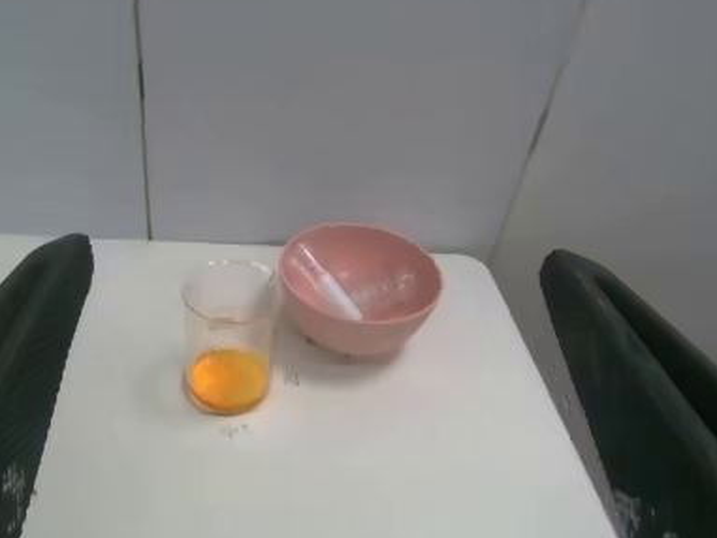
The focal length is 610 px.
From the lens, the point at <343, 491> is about 18 in away.
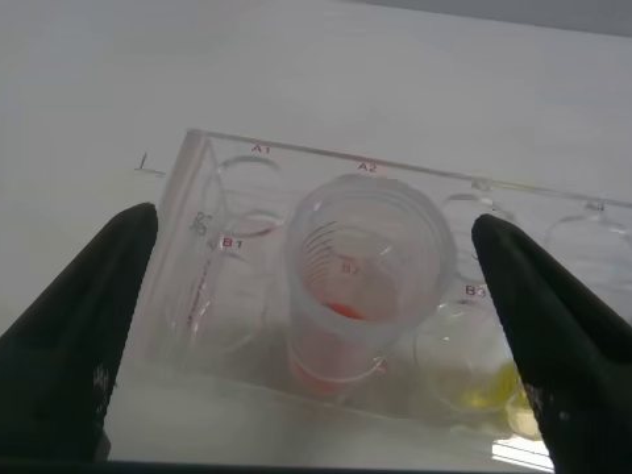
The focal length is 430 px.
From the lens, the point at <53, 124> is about 9 in away.
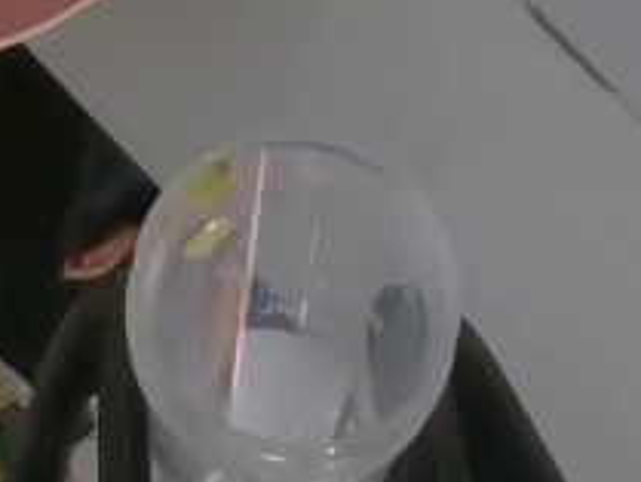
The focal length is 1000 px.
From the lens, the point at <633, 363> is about 19 in away.
